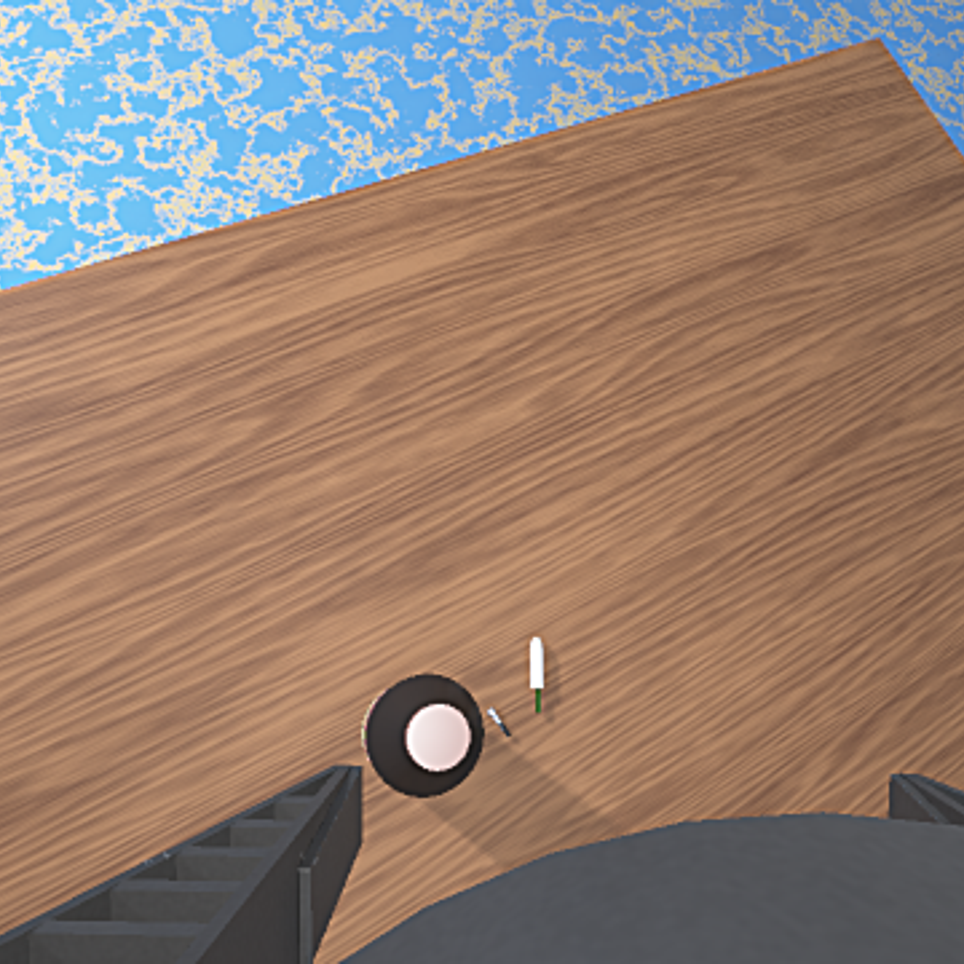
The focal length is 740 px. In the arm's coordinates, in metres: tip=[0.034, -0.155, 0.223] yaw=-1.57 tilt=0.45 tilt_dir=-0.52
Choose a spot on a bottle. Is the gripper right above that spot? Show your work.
Bottle: at (427, 735)
Where the gripper would land: (439, 746)
Gap right in the picture ≈ -0.006 m
Gap up in the picture ≈ 0.006 m
Picture right, in the arm's axes = (cos(yaw), sin(yaw)) = (cos(-1.57), sin(-1.57)) = (0.001, -1.000)
Picture up, in the arm's axes = (-sin(yaw), cos(yaw)) = (1.000, 0.001)
Move = gap right * picture right + gap up * picture up = -0.006 * (0.001, -1.000) + 0.006 * (1.000, 0.001) = (0.006, 0.006) m
Target = tip + move = (0.034, -0.155) + (0.006, 0.006) = (0.040, -0.149) m
Distance to move = sqrt(0.006^2 + 0.006^2) = 0.008 m
Lined up (within 0.02 m)? 0.008 < 0.02, so yes
